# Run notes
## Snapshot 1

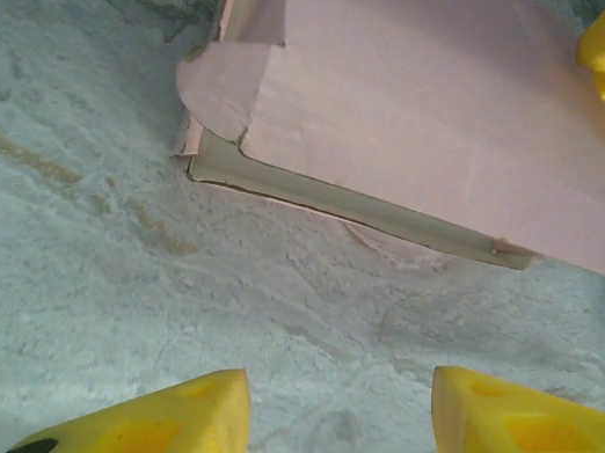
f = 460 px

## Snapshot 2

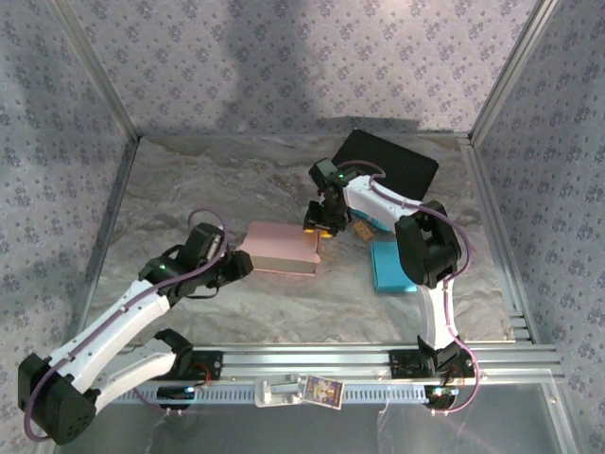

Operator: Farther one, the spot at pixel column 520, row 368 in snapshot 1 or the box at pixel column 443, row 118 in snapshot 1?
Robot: The spot at pixel column 520, row 368 in snapshot 1
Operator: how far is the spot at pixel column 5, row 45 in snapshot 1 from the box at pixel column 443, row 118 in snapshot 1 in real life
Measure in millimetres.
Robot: 156 millimeters
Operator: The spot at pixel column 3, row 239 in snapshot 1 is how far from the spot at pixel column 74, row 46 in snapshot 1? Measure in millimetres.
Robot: 77 millimeters
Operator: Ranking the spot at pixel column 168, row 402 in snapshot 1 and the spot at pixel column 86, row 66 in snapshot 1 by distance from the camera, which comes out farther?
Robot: The spot at pixel column 86, row 66 in snapshot 1
